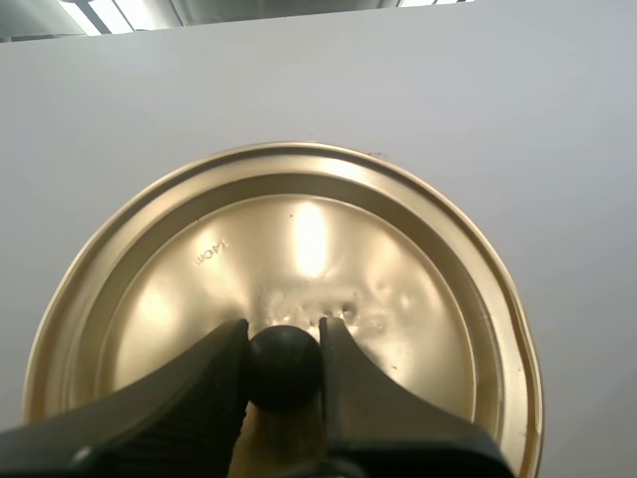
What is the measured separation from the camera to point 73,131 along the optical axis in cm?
40.9

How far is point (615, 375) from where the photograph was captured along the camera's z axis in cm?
41.5

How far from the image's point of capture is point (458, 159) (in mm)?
420

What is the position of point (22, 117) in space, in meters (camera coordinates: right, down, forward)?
(-0.309, -0.127, 0.408)

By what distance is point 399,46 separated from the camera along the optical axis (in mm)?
439

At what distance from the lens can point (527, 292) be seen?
0.409m

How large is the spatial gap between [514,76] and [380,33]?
0.533 ft

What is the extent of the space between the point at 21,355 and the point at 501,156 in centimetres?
54.1

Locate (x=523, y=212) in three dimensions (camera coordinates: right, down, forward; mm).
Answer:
(222, -29, 415)

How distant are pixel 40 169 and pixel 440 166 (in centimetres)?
41.9

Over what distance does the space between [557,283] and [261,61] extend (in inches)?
15.87

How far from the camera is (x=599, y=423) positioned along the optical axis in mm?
415

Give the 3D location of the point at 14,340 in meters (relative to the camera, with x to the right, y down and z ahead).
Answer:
(-0.303, 0.101, 0.390)

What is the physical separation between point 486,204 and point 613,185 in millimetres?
151

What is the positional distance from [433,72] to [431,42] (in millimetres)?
38

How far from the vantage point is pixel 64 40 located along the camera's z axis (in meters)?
0.422

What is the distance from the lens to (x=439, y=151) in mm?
421

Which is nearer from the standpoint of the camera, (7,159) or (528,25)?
(7,159)

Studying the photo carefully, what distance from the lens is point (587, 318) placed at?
1.351 feet
